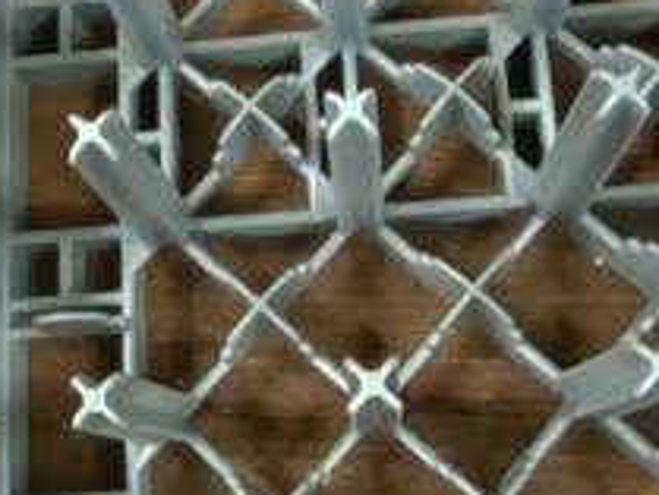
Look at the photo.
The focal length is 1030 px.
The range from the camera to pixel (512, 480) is 262 mm.
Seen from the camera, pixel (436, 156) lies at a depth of 283 mm.
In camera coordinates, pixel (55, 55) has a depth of 297 mm.
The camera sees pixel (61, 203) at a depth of 289 mm.
